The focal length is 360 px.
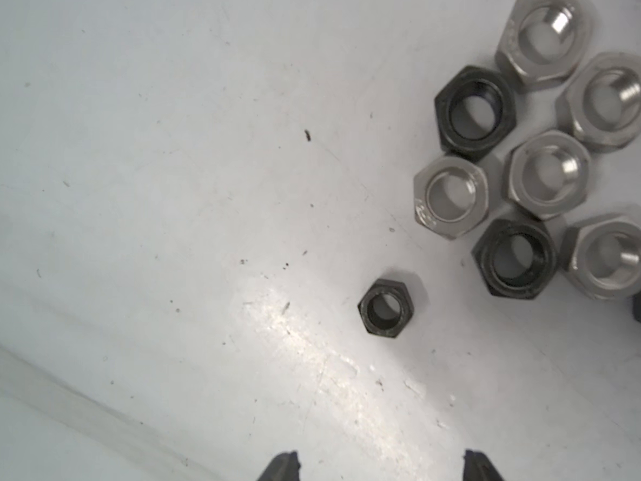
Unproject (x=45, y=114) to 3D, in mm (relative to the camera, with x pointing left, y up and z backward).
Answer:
(109, 47, -175)

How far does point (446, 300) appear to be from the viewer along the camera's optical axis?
0.124 metres

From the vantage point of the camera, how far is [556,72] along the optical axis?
4.01 inches

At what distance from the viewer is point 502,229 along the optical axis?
0.351ft

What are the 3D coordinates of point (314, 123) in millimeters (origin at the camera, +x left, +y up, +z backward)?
(1, 39, -137)

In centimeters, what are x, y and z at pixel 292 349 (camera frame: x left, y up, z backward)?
(1.0, -4.0, -14.5)

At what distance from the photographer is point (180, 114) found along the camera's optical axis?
15.4 cm

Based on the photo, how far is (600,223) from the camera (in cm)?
10.0

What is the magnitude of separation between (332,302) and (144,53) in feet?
0.374

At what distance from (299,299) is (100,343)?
94mm

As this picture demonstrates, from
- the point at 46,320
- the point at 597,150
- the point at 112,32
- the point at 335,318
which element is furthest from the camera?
the point at 46,320

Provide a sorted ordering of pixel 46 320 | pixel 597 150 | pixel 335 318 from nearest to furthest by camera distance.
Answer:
pixel 597 150, pixel 335 318, pixel 46 320

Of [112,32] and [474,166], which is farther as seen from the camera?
[112,32]

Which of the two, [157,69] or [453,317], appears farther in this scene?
[157,69]

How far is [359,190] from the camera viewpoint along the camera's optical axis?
13.3 centimetres

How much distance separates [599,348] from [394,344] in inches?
2.80

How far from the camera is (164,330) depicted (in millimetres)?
164

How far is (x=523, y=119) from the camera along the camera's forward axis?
11.3cm

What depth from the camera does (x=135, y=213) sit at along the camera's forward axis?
0.539ft

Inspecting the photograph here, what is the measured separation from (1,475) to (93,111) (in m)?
0.172

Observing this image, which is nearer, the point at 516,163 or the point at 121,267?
the point at 516,163

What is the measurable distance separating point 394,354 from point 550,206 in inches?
2.83

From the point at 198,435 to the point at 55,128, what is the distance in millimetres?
132
